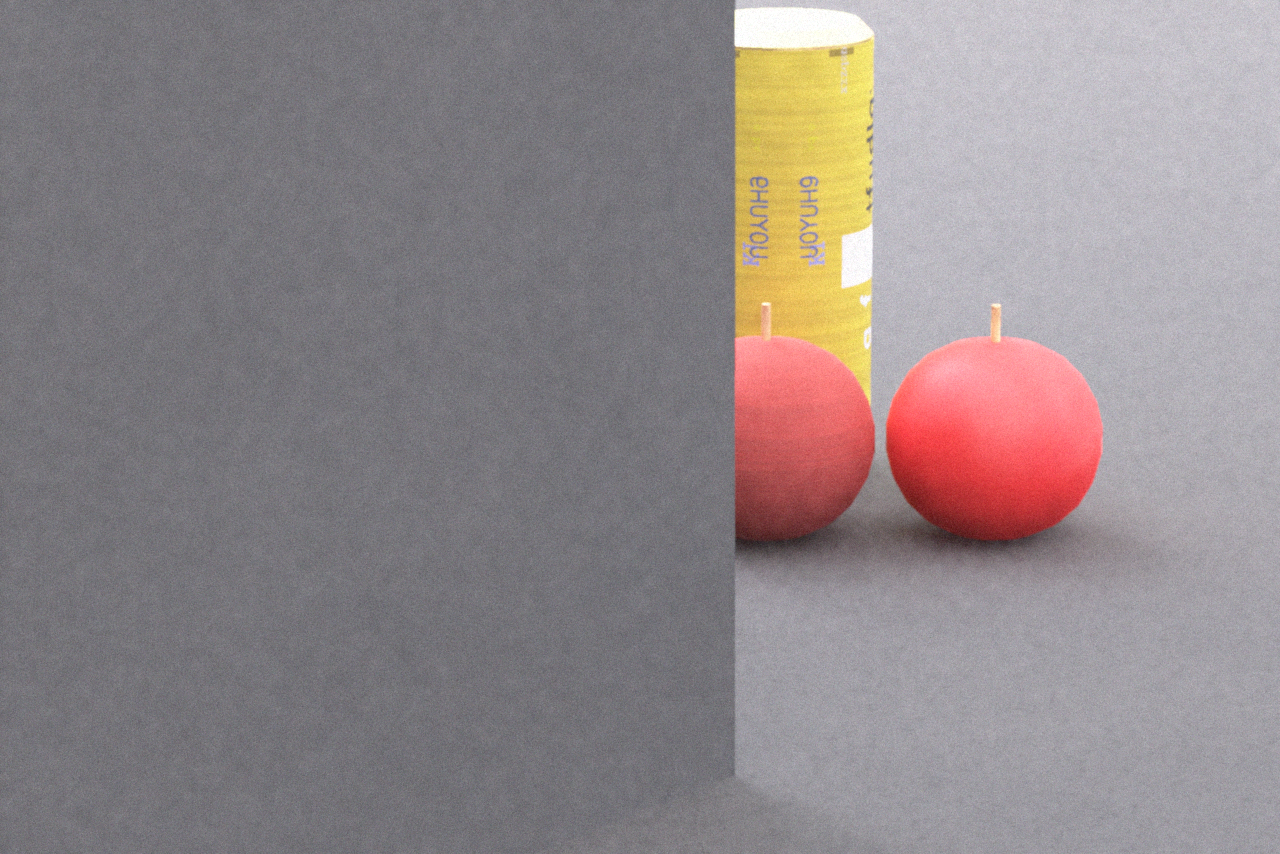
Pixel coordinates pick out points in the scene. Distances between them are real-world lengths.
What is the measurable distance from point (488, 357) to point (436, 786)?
0.091 metres

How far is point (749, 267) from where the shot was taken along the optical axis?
1125 mm

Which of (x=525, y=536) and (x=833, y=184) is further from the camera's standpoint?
(x=833, y=184)

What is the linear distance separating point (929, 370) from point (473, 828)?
0.933 ft

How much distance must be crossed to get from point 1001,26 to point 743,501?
98.7 centimetres

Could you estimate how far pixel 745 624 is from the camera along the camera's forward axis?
3.333 feet

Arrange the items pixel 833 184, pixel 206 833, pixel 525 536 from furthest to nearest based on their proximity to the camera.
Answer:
pixel 833 184
pixel 525 536
pixel 206 833

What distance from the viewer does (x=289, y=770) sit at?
0.793 m

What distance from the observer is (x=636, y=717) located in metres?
0.873

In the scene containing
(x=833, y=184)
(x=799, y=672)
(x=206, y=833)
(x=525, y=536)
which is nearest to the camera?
(x=206, y=833)

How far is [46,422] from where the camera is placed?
0.730 m

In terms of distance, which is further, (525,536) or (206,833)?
(525,536)

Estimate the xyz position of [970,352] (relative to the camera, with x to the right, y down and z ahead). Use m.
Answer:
(0.090, -0.020, 1.077)

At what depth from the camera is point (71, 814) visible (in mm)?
750

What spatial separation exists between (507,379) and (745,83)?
1.010ft

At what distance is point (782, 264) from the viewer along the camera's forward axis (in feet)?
3.685

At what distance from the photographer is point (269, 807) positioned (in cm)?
79.0

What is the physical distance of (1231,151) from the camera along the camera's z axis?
1668 mm

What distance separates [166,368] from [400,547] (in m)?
0.079

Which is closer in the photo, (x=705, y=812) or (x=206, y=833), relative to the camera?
(x=206, y=833)

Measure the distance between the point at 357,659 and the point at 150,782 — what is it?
5.8 centimetres

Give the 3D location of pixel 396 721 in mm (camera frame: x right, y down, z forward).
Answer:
(-50, 61, 814)

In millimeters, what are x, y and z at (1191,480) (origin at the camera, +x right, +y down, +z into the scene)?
(161, 16, 1151)
